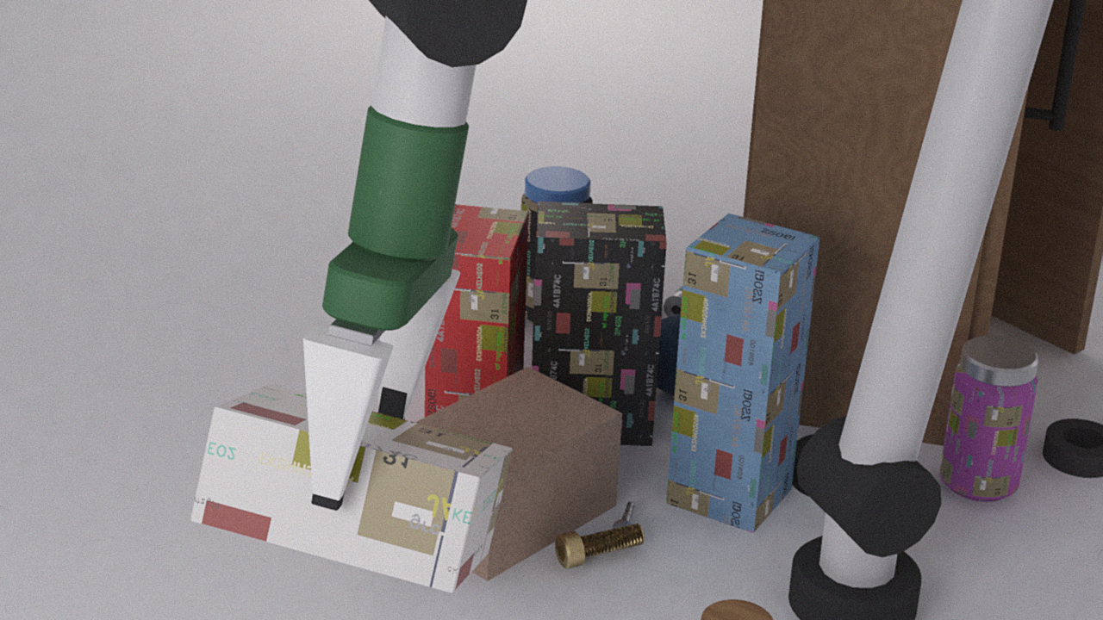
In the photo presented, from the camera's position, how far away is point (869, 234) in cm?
143.2

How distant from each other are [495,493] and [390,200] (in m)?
0.195

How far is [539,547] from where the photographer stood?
1.348 m

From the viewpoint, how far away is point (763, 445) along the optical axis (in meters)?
1.346

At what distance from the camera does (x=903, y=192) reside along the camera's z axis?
141.1 cm

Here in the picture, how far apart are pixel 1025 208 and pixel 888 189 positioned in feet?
0.884

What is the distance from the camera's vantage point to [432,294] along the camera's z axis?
104.5cm

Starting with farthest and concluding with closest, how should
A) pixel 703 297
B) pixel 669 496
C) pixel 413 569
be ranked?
pixel 669 496 > pixel 703 297 > pixel 413 569

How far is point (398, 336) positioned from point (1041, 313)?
2.440 feet

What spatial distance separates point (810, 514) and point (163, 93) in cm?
101.2

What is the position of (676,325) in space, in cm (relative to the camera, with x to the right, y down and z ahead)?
(10.1, 1.2, 152.3)

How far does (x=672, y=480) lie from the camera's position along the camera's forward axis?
1399mm

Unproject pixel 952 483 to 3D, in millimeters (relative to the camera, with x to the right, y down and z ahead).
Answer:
(302, 131, 1430)

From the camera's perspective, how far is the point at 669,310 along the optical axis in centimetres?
166.4

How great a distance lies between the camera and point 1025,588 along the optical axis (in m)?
1.333

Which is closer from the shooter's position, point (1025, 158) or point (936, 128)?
point (936, 128)

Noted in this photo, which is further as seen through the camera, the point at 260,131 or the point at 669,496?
the point at 260,131
